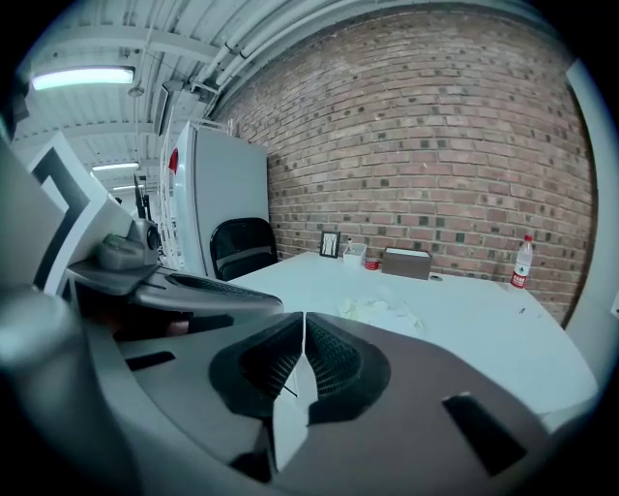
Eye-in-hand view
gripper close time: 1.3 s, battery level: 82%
Prompt: Guess how far the spot near (x=375, y=309) is from the lens.
Response: 27.6 centimetres.

Prompt: Please verify whether the lens is less than 65 centimetres from the spot at pixel (x=280, y=178).
Response: Nope.

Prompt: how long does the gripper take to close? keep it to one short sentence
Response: the gripper takes 1.3 s to close.

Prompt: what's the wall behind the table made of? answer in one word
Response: brick

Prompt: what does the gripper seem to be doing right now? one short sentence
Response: it seems to be holding a piece of something white and thin over the table, maybe a tissue or paper.

Prompt: I want to know how far the spot at pixel (x=228, y=144) is from the camera.
Response: 68.5 centimetres.

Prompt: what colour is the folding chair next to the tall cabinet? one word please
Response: black

